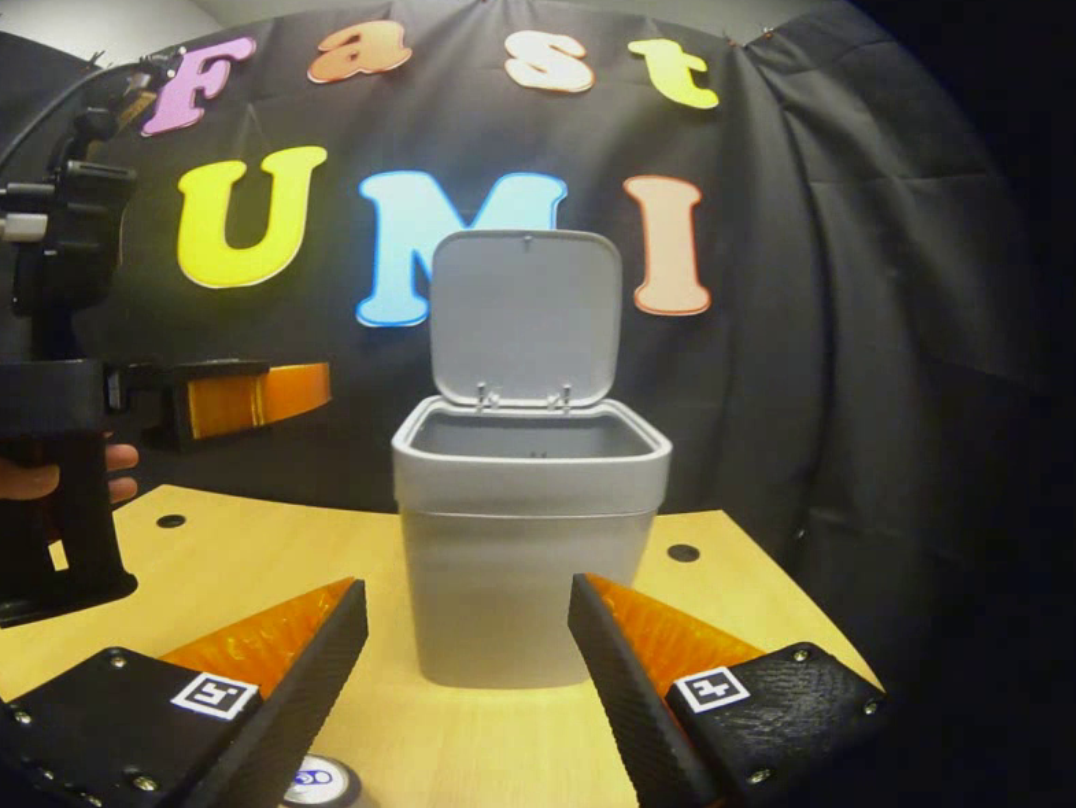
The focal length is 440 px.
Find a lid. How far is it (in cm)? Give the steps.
Location: (527, 284)
Edges: (429, 317), (618, 320)
Span in the image = √((618 - 429)² + (320 - 317)²) = 189 px
Real span ≈ 20.6 cm
Depth = focal length × real span / span in the image = 440 × 20.6 / 189 = 48.0 cm
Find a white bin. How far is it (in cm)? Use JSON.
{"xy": [532, 465], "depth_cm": 26.9}
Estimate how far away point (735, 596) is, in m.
0.475
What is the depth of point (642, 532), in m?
0.290
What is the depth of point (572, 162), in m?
0.678
